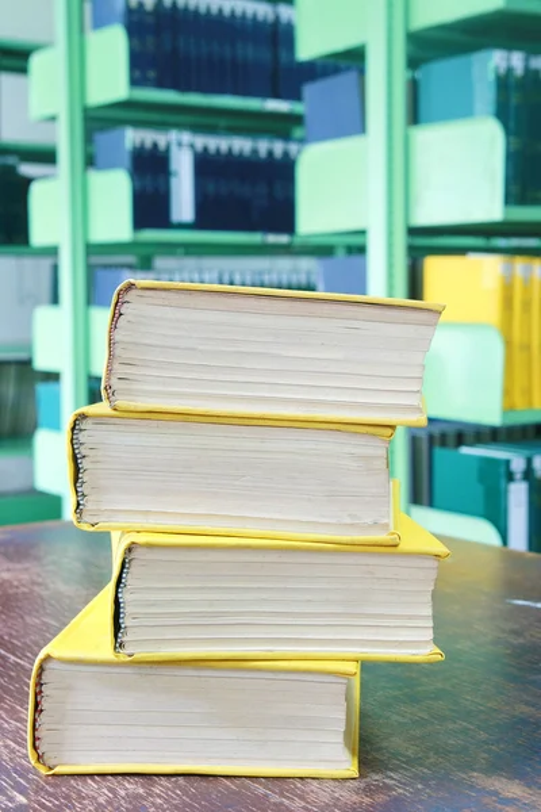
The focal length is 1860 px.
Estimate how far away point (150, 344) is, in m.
1.524
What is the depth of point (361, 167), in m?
3.357
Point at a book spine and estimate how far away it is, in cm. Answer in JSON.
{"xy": [517, 129], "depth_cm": 328.7}
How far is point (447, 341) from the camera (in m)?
3.231
